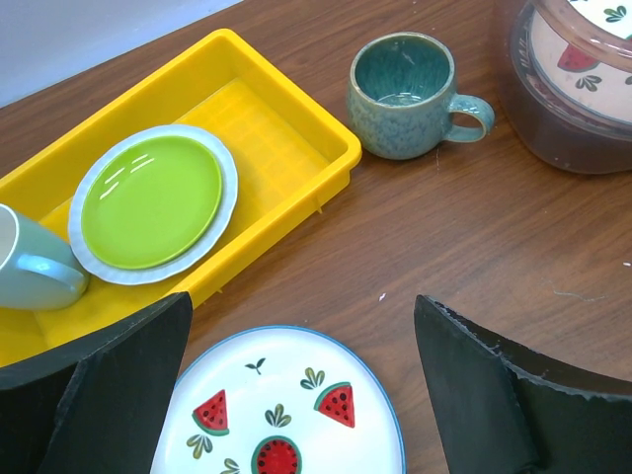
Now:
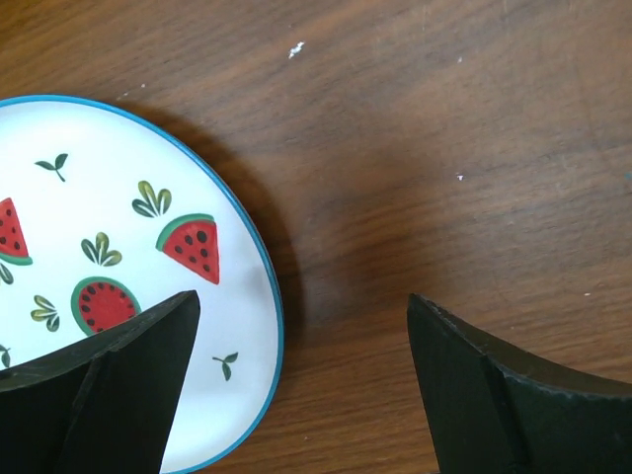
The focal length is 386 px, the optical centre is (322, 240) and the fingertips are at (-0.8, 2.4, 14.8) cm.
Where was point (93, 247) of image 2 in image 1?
[272, 414]
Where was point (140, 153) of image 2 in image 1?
[309, 351]
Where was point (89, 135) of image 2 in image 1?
[280, 346]
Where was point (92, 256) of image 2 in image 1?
[271, 421]
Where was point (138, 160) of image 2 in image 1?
[307, 356]
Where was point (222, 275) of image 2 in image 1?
[357, 420]
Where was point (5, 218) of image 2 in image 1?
[217, 403]
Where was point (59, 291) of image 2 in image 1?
[244, 453]
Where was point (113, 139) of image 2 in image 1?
[294, 346]
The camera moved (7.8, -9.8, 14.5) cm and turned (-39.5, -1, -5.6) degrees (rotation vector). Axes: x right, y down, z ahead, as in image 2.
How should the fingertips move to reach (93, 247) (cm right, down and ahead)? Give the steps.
Match in image 1: (272, 414)
Lens distortion: small
Corrected for the turn = (272, 414) rotated by (39.5, 1, 5.6) degrees = (279, 130)
Parallax in x = 279 - 93 = 186 px
Pixels from centre = 279 - 322 = -43 px
Depth = (focal length * move right - pixels from centre * move ahead) / parallax = (386 * 7.8 - (-43) * 14.5) / 186 = (3010.8 - (-623.5)) / 186 = 3634.3 / 186 = 19.5 cm
Right of the camera = (x - centre x) * depth / focal length = (93 - 322) * 19.5 / 386 = -11.6 cm
Down from the camera = (y - centre y) * depth / focal length = (247 - 240) * 19.5 / 386 = 0.4 cm
From the fingertips = (right, down, depth) - fingertips = (-11.6, 0.4, 19.5) - (-0.8, 2.4, 14.8) = (-10.8, -2.0, 4.7) cm
Is that point where the fingertips would close? no
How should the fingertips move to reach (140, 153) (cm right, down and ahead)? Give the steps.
Match in image 1: (309, 351)
Lens distortion: small
Corrected for the turn = (309, 351) rotated by (39.5, 1, 5.6) degrees = (318, 71)
Parallax in x = 318 - 140 = 178 px
Pixels from centre = 318 - 322 = -4 px
Depth = (focal length * move right - pixels from centre * move ahead) / parallax = (386 * 7.8 - (-4) * 14.5) / 178 = (3010.8 - (-58)) / 178 = 3068.8 / 178 = 17.2 cm
Right of the camera = (x - centre x) * depth / focal length = (140 - 322) * 17.2 / 386 = -8.1 cm
Down from the camera = (y - centre y) * depth / focal length = (153 - 240) * 17.2 / 386 = -3.9 cm
From the fingertips = (right, down, depth) - fingertips = (-8.1, -3.9, 17.2) - (-0.8, 2.4, 14.8) = (-7.3, -6.3, 2.4) cm
Is that point where the fingertips would close? no
